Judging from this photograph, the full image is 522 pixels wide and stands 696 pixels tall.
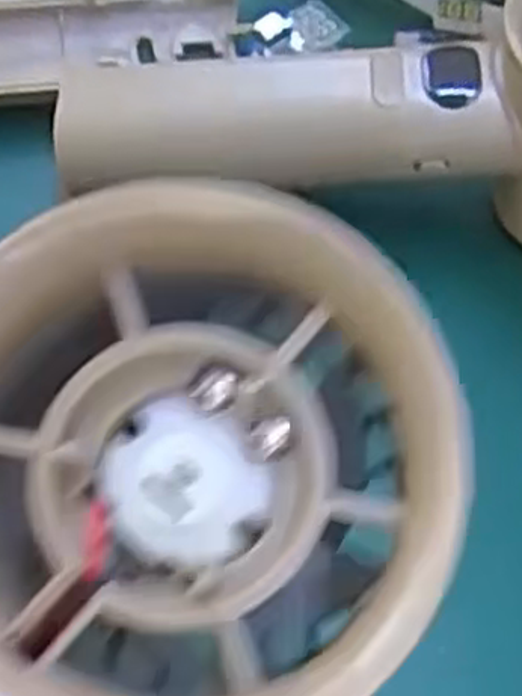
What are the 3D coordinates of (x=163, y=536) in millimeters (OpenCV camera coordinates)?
(-10, 20, 113)

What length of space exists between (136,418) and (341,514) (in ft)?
0.085

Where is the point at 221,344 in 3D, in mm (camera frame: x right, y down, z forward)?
(-4, 0, 113)

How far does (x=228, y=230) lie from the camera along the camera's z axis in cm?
11.2

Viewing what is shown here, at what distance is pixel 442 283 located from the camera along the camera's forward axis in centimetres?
26.4

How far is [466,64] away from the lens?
24.3 cm

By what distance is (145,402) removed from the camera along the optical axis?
117 mm

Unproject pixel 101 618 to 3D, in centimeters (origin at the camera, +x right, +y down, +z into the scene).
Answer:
(-1.6, 2.8, 10.8)

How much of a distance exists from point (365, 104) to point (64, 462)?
149 millimetres

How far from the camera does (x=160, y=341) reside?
11.3 centimetres

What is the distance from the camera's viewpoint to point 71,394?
0.373ft

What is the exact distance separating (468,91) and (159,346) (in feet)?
0.483

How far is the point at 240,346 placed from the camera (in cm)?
11.2

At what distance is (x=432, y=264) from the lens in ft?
0.866

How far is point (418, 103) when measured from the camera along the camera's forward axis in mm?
238
